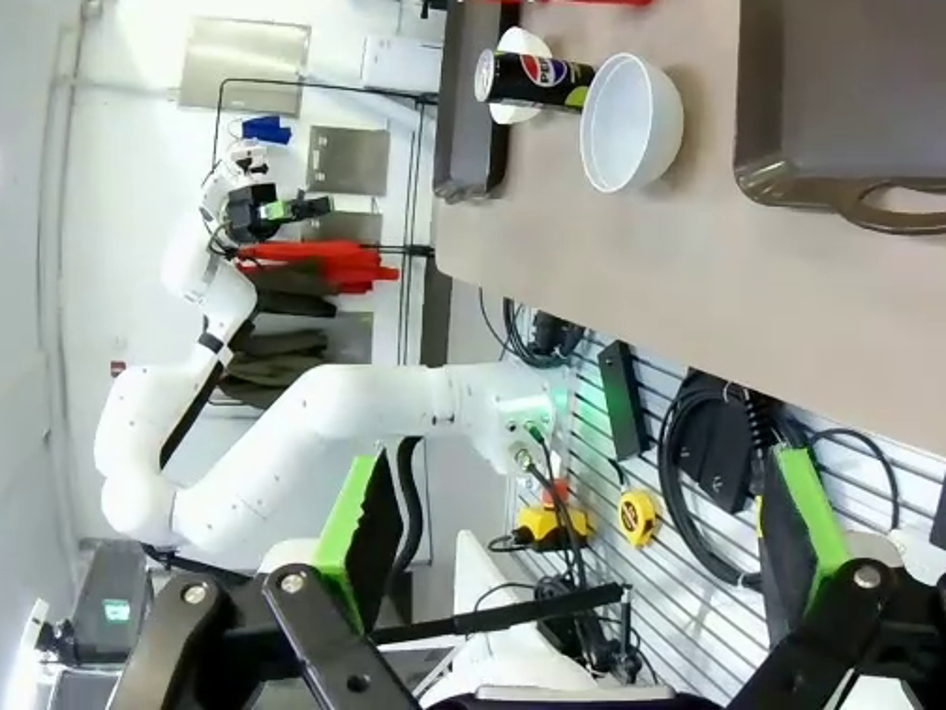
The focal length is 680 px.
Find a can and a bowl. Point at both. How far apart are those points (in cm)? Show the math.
Can: pixel (513, 79), depth ≈ 61.5 cm
Bowl: pixel (622, 104), depth ≈ 57.7 cm
Gap in the image plane ≈ 10.4 cm
Depth gap = 61.5 - 57.7 = 3.8 cm
Total distance = √(gap in the image plane² + depth gap²) = √(10.4² + 3.8²) = 11.1 cm
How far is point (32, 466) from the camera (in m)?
2.73
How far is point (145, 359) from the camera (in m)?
3.49
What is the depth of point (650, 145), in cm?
48.7
